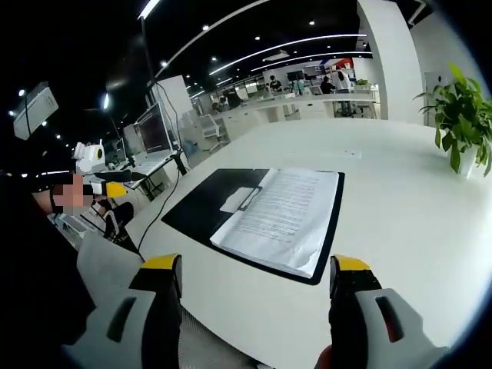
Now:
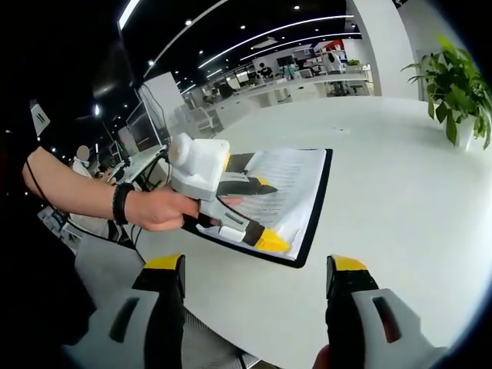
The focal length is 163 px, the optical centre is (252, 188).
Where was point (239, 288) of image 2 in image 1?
[256, 303]
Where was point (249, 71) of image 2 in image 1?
[258, 82]
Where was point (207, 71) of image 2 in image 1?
[217, 78]
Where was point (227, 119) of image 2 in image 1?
[234, 129]
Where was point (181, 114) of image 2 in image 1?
[188, 119]
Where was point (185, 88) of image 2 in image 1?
[194, 93]
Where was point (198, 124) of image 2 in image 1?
[204, 131]
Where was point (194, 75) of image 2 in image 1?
[204, 81]
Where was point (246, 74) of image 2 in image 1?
[255, 85]
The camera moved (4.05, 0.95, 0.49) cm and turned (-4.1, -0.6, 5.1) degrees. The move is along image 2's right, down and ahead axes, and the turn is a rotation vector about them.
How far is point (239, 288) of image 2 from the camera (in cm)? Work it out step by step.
Match in image 1: (256, 303)
Lens distortion: too large to triangulate
Depth ~ 20.1 cm
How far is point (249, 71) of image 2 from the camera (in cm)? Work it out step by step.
Match in image 1: (258, 82)
Lens distortion: too large to triangulate
Depth ~ 439.1 cm
